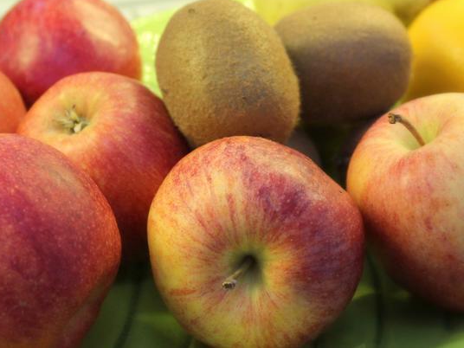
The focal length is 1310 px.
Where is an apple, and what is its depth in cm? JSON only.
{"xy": [455, 200], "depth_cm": 45.7}
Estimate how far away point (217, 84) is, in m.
0.485
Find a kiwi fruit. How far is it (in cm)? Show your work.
Pixel: (226, 74)
Opposite edges: (173, 15), (286, 138)
Size in pixels = √((286 - 173)² + (138 - 15)²) = 167 px
True size ≈ 6.3 cm
Distance = focal length · true size / size in pixels = 1310 · 6.3 / 167 = 49.4 cm
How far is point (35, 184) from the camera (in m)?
0.441
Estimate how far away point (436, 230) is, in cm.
45.9
